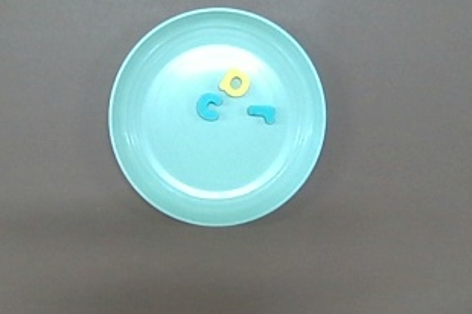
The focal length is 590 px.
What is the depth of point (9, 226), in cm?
57.5
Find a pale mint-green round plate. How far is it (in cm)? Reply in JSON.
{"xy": [216, 96], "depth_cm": 54.7}
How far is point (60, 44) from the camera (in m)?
0.544
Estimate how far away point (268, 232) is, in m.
0.582
